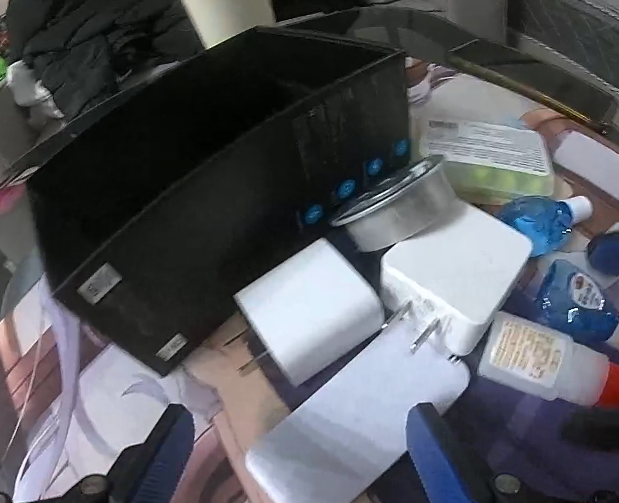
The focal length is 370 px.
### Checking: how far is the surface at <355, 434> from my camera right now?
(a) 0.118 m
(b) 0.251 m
(a) 0.118 m

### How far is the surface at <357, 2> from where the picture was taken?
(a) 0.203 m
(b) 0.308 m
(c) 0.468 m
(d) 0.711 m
(d) 0.711 m

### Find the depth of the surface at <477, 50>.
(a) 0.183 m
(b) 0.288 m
(b) 0.288 m

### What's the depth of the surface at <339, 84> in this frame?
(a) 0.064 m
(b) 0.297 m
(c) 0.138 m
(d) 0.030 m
(c) 0.138 m

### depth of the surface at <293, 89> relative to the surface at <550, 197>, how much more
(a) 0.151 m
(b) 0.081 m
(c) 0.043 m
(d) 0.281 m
(c) 0.043 m

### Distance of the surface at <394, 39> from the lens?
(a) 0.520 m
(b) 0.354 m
(b) 0.354 m

